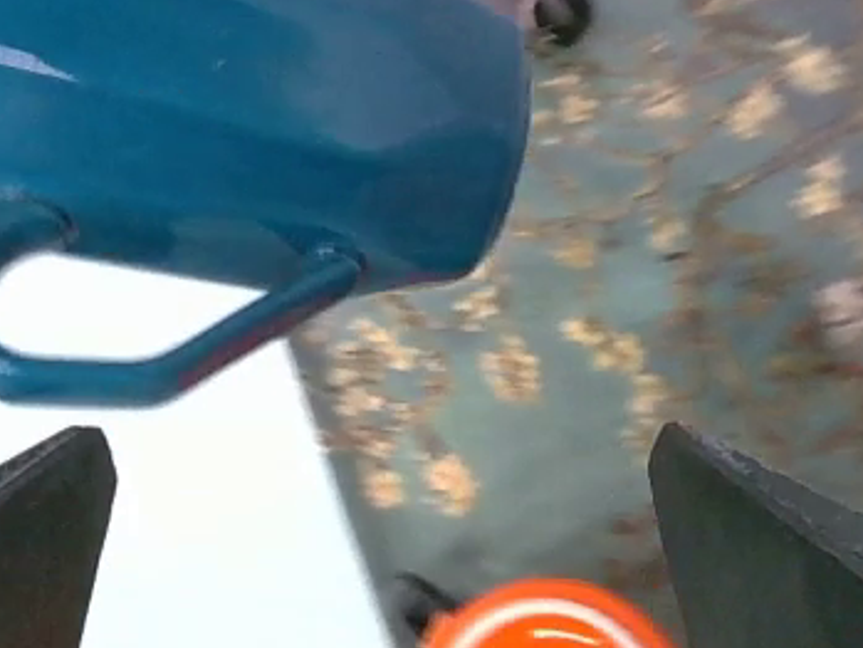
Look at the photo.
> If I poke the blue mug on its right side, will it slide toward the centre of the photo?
no
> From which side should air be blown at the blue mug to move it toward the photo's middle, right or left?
left
